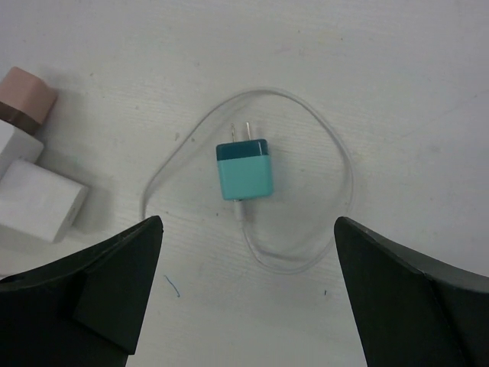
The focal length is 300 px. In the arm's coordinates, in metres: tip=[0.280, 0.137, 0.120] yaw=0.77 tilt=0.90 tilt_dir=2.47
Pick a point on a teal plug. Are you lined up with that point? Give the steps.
Teal plug: at (244, 170)
Going straight down, the gripper lands at: (268, 211)
Gap right in the image ≈ -0.016 m
Gap up in the image ≈ 0.032 m
Image right, in the arm's axes = (cos(yaw), sin(yaw)) = (cos(0.77), sin(0.77)) = (0.718, 0.696)
Image up, in the arm's axes = (-sin(yaw), cos(yaw)) = (-0.696, 0.718)
Move = gap right * image right + gap up * image up = -0.016 * (0.718, 0.696) + 0.032 * (-0.696, 0.718) = (-0.034, 0.012) m
Target = tip + move = (0.280, 0.137) + (-0.034, 0.012) = (0.246, 0.149) m
Distance to move = sqrt((-0.034)^2 + 0.012^2) = 0.036 m
Lined up (within 0.02 m)? 0.036 >= 0.02, so no
